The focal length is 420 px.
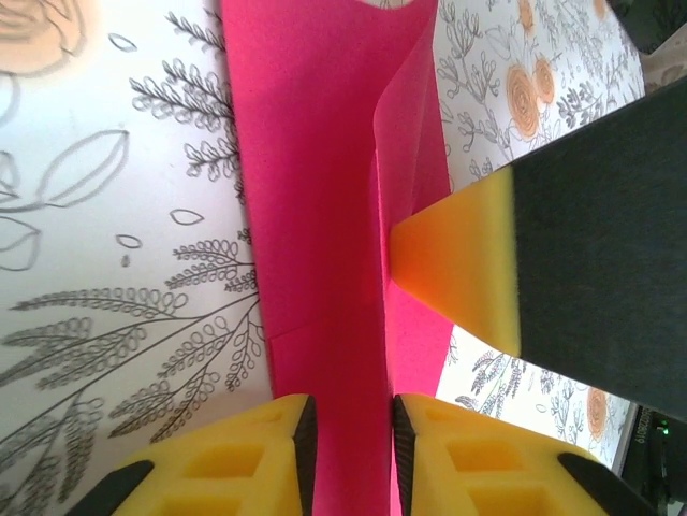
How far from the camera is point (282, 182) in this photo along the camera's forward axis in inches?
4.20

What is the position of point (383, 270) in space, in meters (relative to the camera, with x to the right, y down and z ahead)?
(0.011, 0.003, 0.121)

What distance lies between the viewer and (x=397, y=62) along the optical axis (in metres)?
0.14

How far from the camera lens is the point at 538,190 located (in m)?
0.07

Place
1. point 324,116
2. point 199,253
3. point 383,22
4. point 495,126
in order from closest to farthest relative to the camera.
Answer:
1. point 199,253
2. point 324,116
3. point 383,22
4. point 495,126

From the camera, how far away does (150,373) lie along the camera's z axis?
0.08 metres

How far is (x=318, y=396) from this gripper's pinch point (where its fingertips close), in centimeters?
1.7

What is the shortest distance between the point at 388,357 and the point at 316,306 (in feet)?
0.09

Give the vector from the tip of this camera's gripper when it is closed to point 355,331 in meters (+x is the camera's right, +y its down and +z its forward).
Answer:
(0.001, -0.014, 0.022)

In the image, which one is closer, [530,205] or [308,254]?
[530,205]

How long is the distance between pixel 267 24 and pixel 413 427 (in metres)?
0.10

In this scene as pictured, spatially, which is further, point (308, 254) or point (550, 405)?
point (550, 405)

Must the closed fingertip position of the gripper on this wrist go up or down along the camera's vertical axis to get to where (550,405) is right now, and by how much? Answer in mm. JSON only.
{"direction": "down", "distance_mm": 44}

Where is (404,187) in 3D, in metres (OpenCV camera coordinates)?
(0.018, -0.023, 0.135)

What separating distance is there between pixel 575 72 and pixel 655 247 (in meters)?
0.28

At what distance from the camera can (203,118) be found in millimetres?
96

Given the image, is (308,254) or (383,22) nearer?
(308,254)

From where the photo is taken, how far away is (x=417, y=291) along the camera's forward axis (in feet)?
0.33

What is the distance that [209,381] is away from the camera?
9.2 cm

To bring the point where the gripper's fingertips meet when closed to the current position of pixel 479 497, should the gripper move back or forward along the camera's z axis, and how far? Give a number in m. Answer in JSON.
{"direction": "back", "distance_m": 0.039}

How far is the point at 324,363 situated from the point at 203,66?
0.08 metres

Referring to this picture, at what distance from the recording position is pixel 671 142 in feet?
0.21

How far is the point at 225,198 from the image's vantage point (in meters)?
0.10

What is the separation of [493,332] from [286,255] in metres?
0.05

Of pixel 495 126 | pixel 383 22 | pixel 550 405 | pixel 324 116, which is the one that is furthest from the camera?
pixel 550 405

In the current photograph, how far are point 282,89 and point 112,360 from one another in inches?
2.95

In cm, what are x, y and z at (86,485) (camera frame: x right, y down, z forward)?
(-4.7, 4.1, 7.5)
